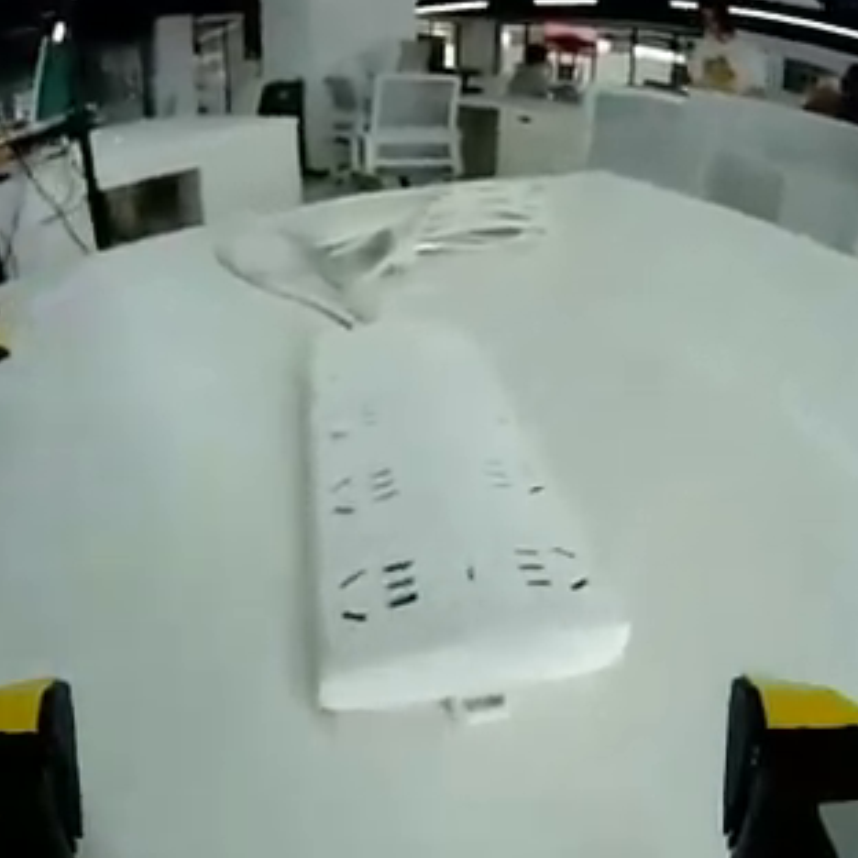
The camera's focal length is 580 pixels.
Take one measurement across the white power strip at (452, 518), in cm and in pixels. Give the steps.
Real size ≈ 8.9 cm
Edges: (315, 524), (571, 513)
Apparent size = √((571 − 315)² + (524 − 513)²) = 256 px
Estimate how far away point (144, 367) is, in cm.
34.8
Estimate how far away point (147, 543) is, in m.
0.225
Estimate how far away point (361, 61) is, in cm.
394.8
